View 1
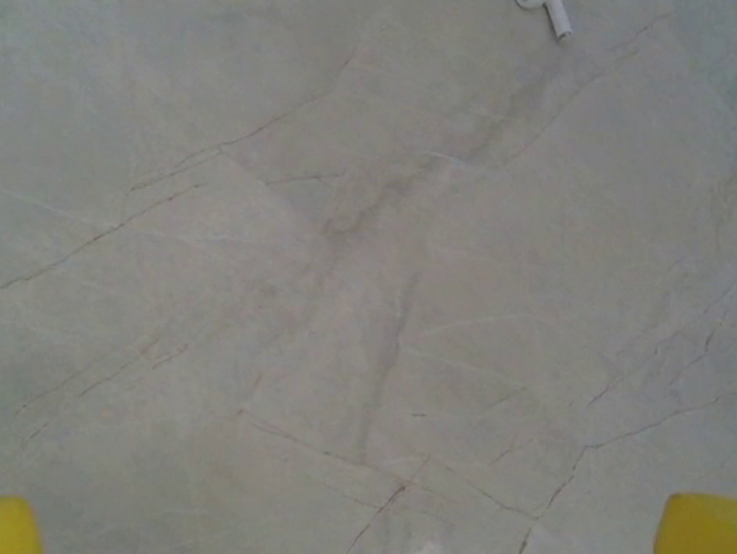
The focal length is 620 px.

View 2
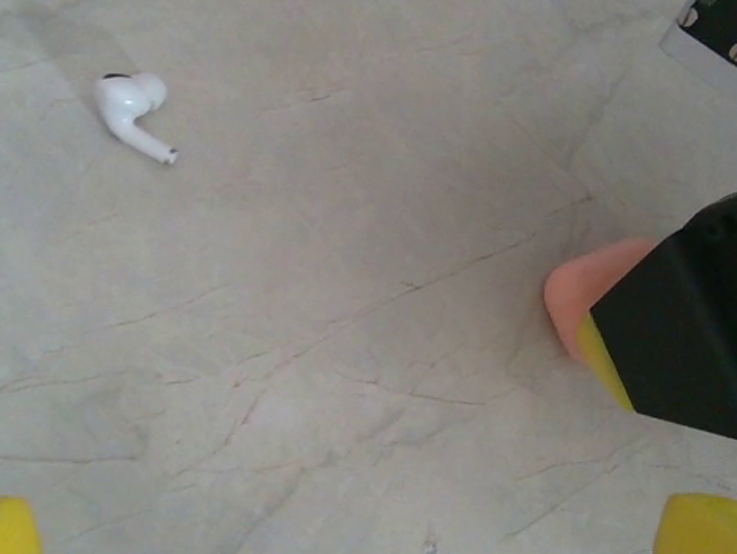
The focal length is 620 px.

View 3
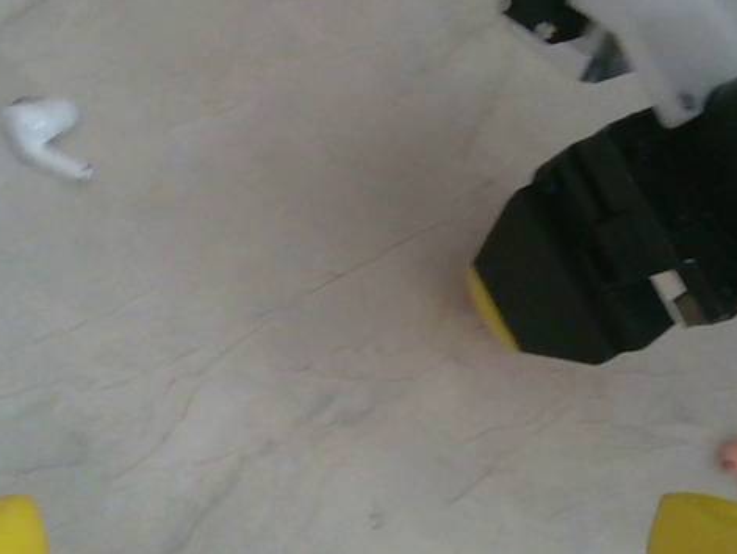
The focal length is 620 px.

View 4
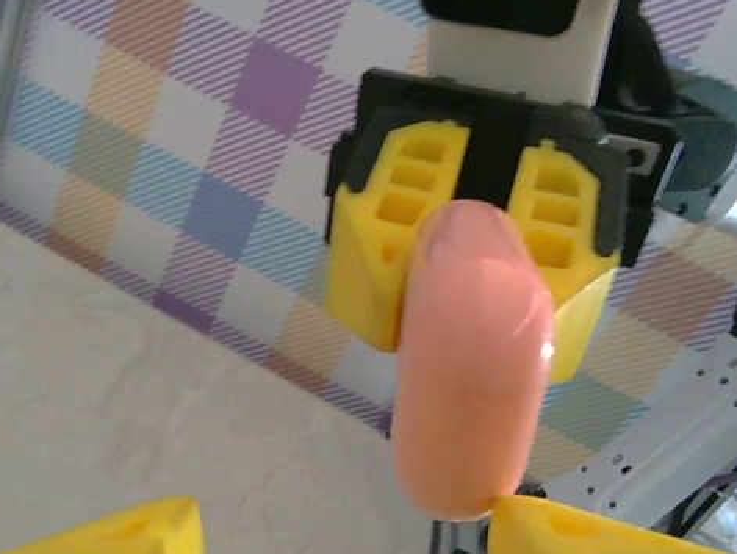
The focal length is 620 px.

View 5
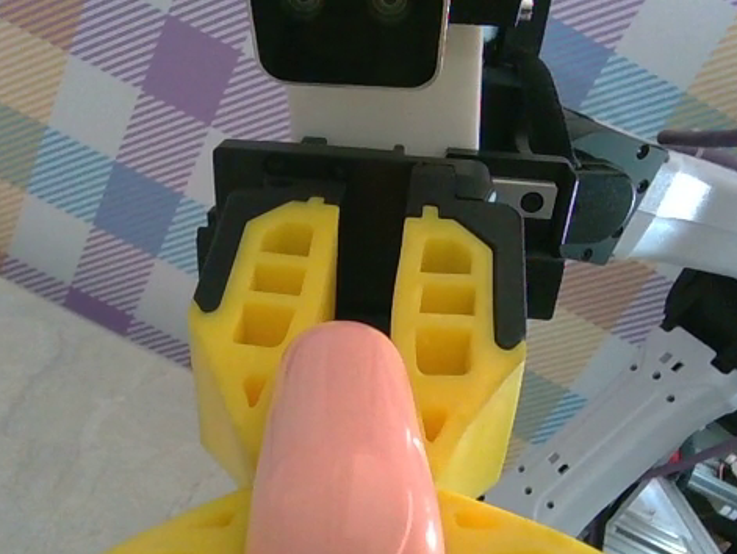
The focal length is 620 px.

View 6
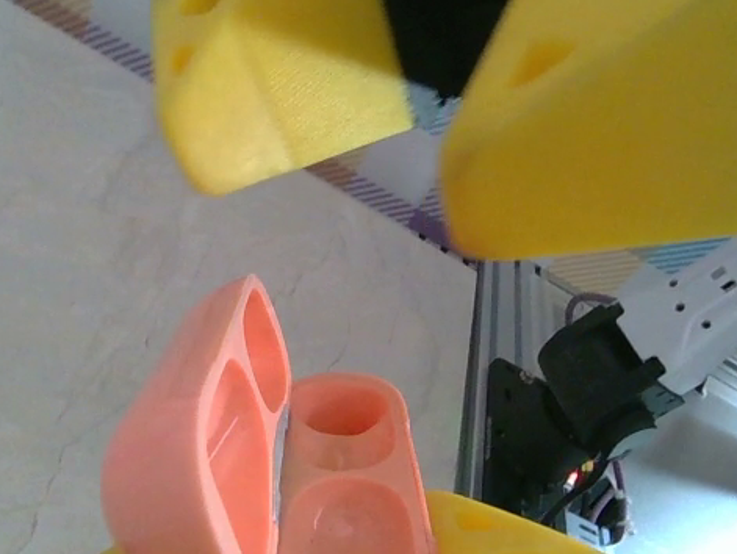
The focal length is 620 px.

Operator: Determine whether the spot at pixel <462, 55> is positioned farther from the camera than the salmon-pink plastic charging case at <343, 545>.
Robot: Yes
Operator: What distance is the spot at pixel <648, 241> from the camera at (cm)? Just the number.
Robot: 6.8
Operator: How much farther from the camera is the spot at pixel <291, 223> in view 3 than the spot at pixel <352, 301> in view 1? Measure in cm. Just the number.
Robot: 5.0
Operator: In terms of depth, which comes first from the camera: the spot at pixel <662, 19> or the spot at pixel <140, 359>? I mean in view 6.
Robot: spot at pixel <662, 19>
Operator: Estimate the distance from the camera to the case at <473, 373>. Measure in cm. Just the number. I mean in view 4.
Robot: 8.3
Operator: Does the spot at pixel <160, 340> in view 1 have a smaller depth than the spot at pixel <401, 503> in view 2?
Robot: Yes
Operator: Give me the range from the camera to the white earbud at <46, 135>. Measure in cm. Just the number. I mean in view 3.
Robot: 20.5
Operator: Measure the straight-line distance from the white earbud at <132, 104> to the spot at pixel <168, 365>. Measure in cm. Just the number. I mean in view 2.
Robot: 8.5
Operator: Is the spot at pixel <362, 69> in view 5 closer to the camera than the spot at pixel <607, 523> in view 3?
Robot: Yes
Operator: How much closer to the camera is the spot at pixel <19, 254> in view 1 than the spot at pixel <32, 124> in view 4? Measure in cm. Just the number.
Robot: 64.8
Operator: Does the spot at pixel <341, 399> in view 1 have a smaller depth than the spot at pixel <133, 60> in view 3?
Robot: Yes
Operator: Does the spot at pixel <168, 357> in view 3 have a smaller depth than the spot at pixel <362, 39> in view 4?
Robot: Yes
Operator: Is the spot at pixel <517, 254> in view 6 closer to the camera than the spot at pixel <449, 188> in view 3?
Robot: Yes
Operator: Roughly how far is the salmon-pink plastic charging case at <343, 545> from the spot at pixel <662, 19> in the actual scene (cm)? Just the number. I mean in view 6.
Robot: 6.5
